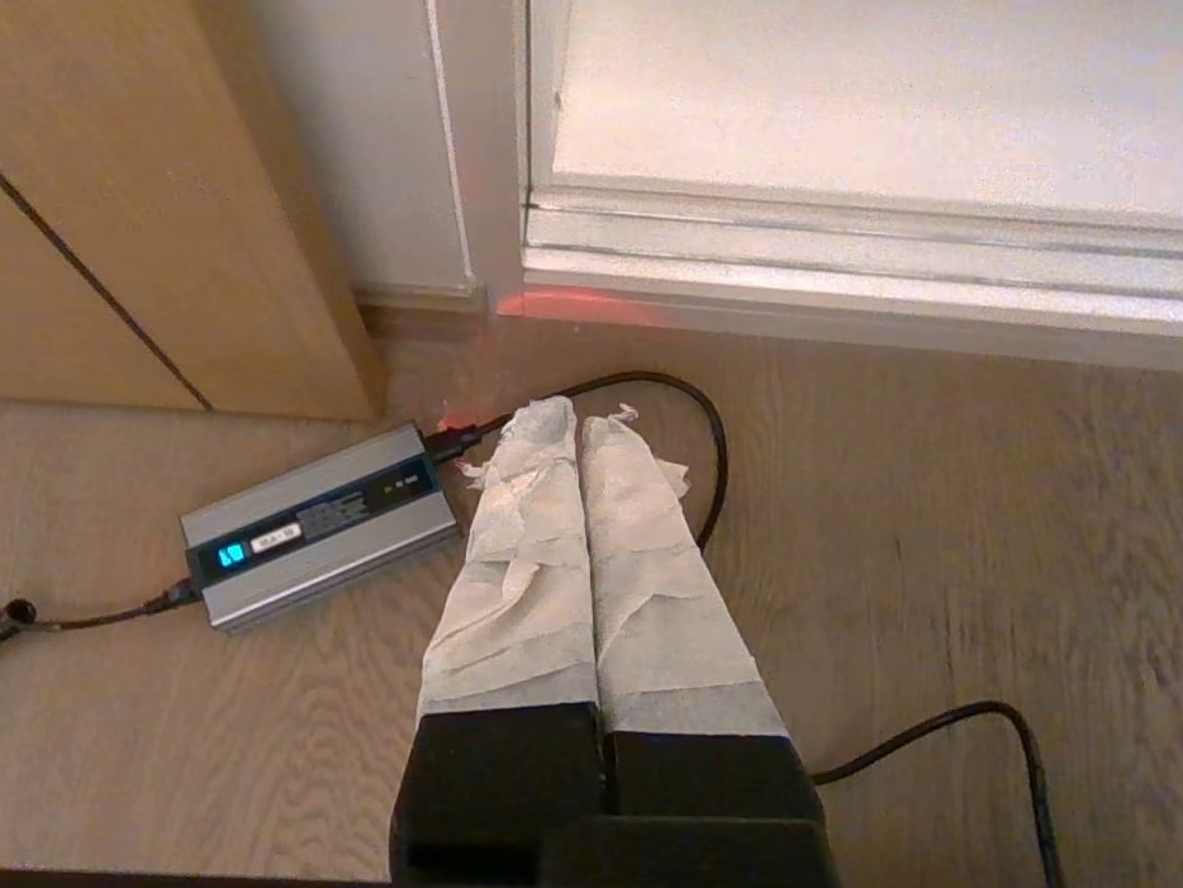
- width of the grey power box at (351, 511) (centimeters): 10.8
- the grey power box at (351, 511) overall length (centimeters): 22.1
